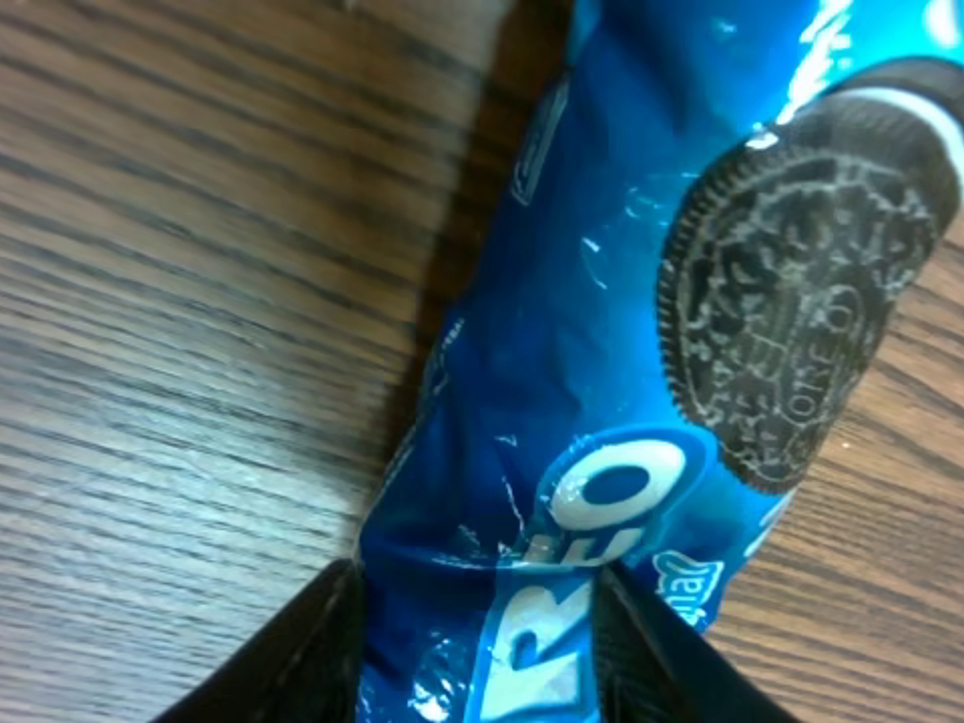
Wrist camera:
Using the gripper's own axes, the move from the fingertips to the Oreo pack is 0.029 meters right, 0.064 meters up and 0.004 meters back.
